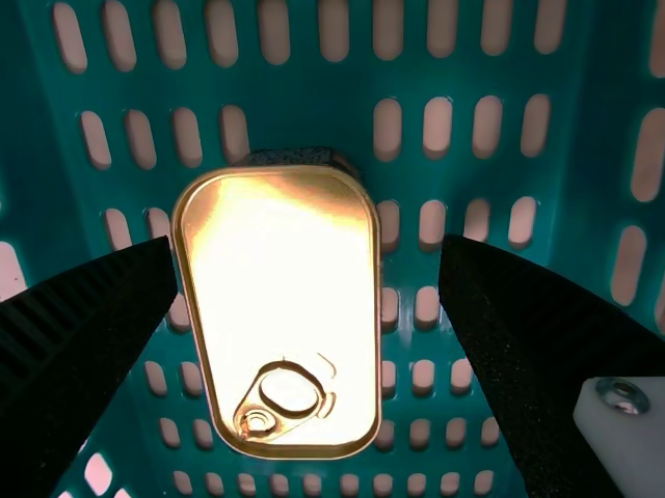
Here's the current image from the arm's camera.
How far does the camera sit from the spot at (386, 321) (millimetres)?
176 millimetres, roughly.

Which has the larger distance to the camera, the can at (283, 310) or the spot at (507, 170)?
Probably the spot at (507, 170).

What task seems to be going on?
The gripper seems to be picking up a tin from a basket or placing it there.

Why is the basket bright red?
It isn't red; it's teal.

What is the true 3D distance from the spot at (605, 50) to the can at (283, 310) (millimetres)?
It comes to 130 millimetres.

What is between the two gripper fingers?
It is a shiny, gold-rimmed rectangular tin with a pull tab.

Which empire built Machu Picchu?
The Inca Empire

